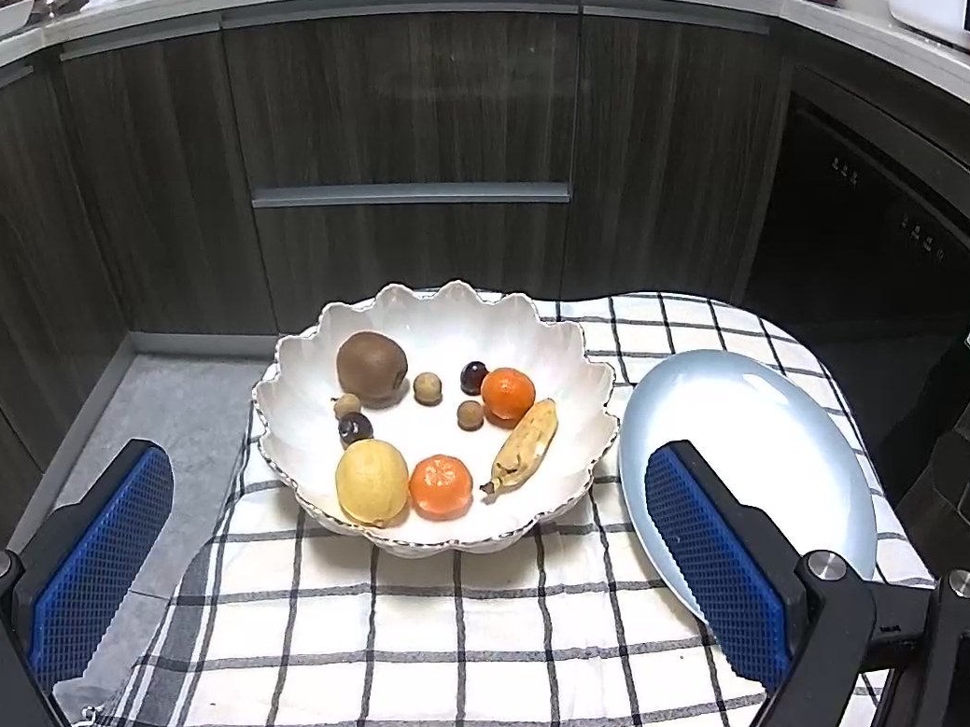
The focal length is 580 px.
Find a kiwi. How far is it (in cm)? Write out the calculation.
Location: (371, 361)
Opposite edges: (338, 351), (404, 384)
Apparent size = sqrt((404 - 338)^2 + (384 - 351)^2) = 74 px
Real size: about 6.5 cm
Distance = focal length * real size / apparent size = 580 * 6.5 / 74 = 50.9 cm
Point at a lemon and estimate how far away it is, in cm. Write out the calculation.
Location: (371, 470)
Opposite edges: (335, 482), (407, 482)
Apparent size = 407 - 335 = 72 px
Real size: about 5.1 cm
Distance = focal length * real size / apparent size = 580 * 5.1 / 72 = 41.1 cm
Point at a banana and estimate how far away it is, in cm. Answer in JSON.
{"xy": [521, 454], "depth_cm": 42.8}
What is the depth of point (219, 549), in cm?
39.2
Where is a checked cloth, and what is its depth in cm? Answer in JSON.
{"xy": [324, 693], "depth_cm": 29.7}
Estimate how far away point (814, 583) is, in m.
0.060
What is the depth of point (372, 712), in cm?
28.5
